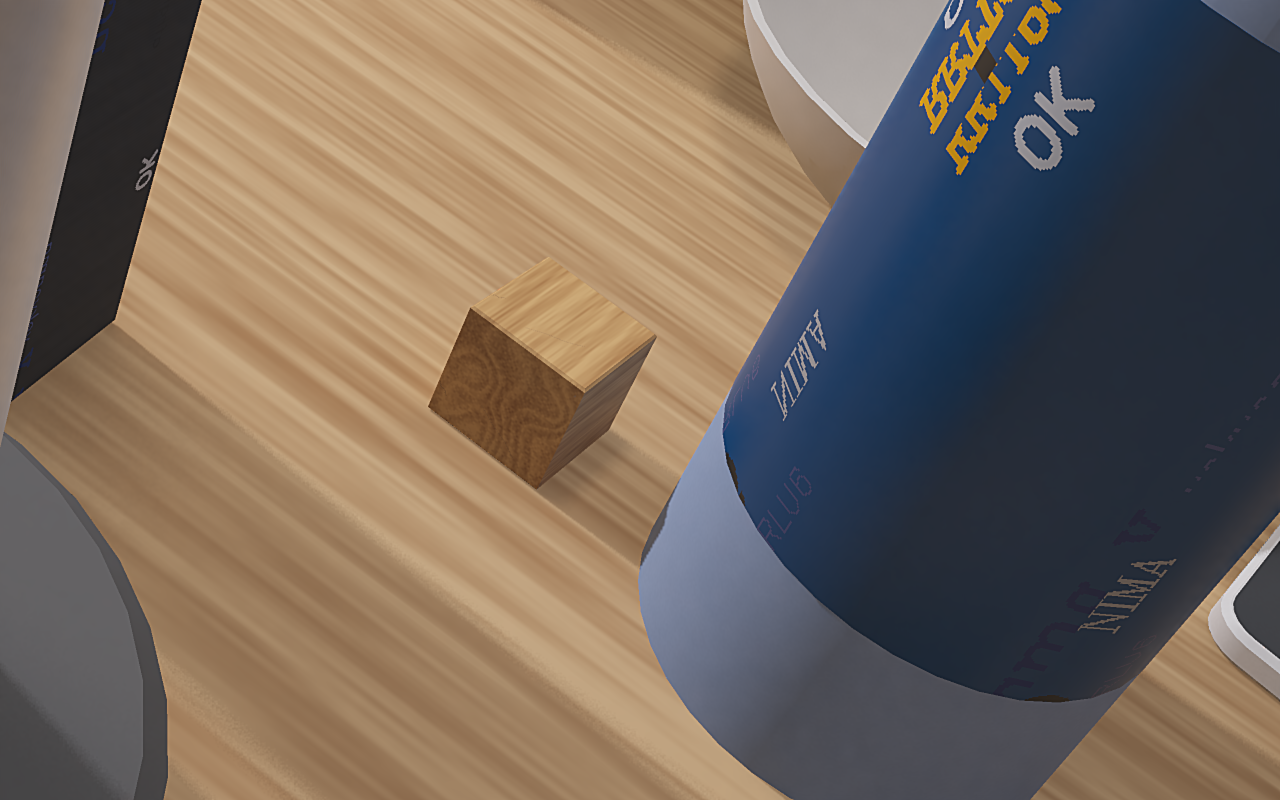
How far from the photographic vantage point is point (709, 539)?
32.1 centimetres

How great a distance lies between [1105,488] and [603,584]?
0.106 metres

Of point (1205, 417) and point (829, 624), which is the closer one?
point (1205, 417)

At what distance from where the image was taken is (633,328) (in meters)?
0.358

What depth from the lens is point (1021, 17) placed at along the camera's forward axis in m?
0.255

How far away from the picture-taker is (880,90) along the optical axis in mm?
518

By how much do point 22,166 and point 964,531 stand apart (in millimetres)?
165

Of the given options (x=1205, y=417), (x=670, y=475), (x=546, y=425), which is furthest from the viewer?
(x=670, y=475)

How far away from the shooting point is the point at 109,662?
0.810ft

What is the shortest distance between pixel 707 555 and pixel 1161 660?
0.123 meters

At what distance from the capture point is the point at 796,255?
0.451 m

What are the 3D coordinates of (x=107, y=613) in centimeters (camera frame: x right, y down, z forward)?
(-7.2, 2.9, 25.3)

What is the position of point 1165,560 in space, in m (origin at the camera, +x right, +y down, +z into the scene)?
(0.080, 0.024, 0.283)

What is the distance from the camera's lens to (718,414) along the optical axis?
0.335 meters

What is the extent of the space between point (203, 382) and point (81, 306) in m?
0.027

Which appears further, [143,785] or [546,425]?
[546,425]

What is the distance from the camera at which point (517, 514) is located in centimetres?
34.9
